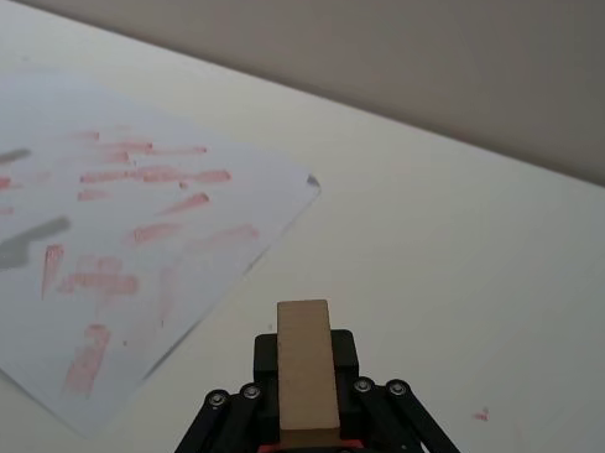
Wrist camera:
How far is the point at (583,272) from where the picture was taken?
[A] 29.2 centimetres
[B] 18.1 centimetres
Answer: A
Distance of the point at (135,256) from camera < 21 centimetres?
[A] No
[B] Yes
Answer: A
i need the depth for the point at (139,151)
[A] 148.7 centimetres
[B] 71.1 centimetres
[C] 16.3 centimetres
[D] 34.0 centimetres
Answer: D
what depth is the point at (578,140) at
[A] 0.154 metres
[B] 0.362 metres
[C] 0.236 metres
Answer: B
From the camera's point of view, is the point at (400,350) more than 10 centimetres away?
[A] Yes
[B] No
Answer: A
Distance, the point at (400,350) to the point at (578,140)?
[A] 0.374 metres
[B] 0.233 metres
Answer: B
